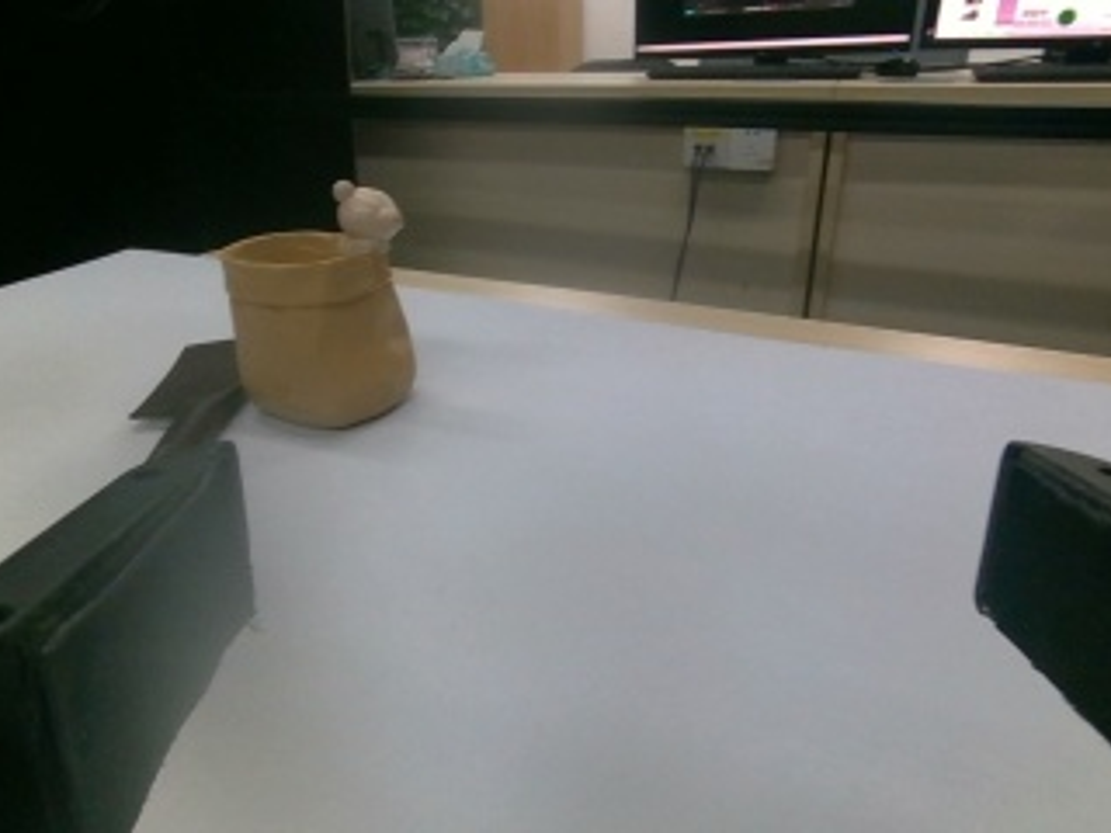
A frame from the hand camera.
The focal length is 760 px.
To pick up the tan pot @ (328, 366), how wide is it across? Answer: 0.074m
